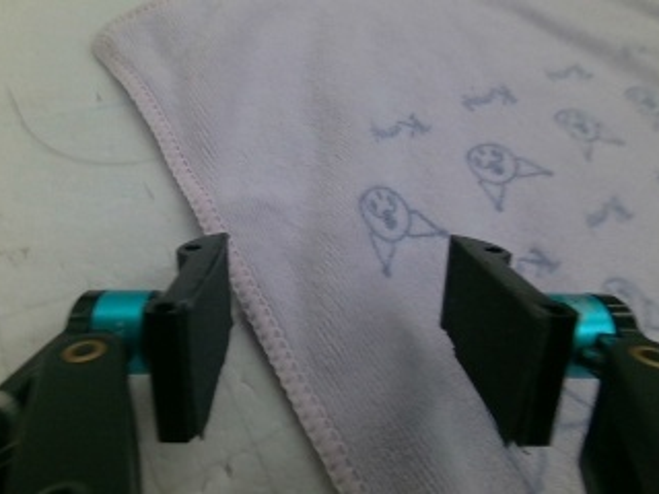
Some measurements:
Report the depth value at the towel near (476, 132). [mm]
171 mm

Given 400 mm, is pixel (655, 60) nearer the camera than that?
yes

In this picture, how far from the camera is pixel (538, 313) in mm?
70 mm

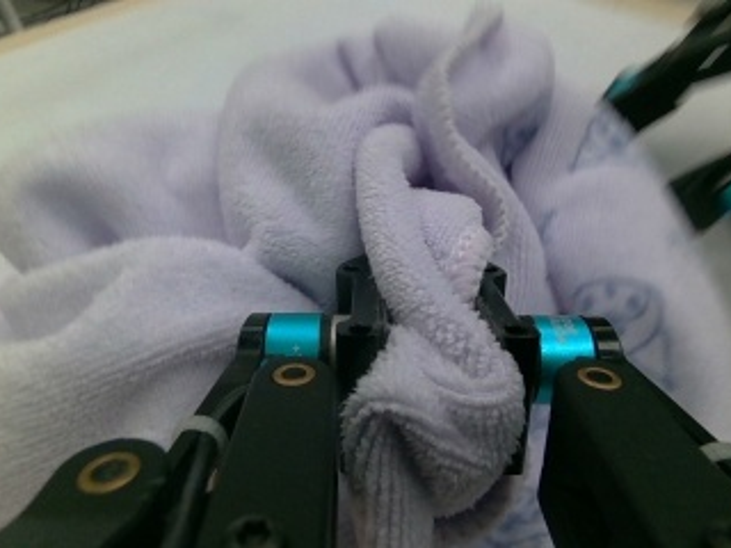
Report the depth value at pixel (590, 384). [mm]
70 mm

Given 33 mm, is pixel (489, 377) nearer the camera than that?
no

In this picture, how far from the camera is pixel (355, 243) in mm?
119 mm

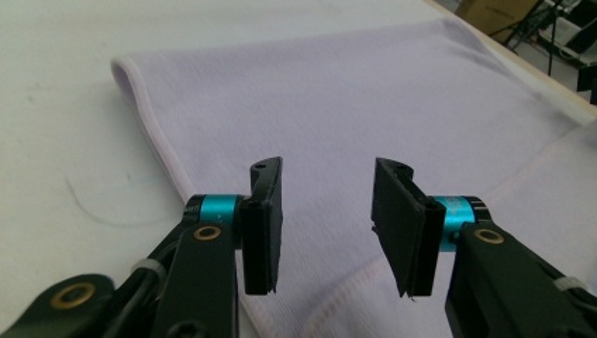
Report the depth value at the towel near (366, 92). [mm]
245 mm

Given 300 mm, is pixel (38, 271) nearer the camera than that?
yes

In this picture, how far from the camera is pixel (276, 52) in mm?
240 mm

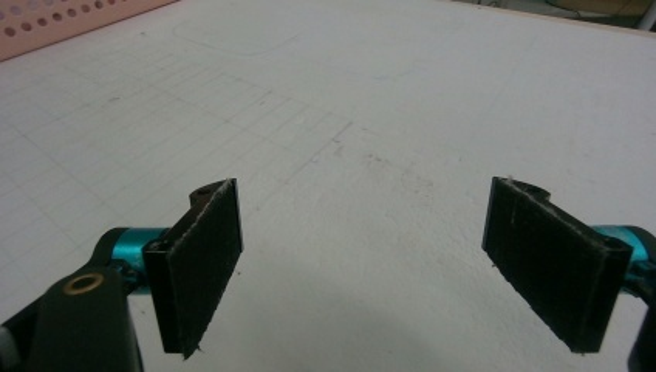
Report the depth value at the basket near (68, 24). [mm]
366 mm

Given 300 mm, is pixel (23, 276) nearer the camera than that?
yes

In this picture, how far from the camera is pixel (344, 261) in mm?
160 mm

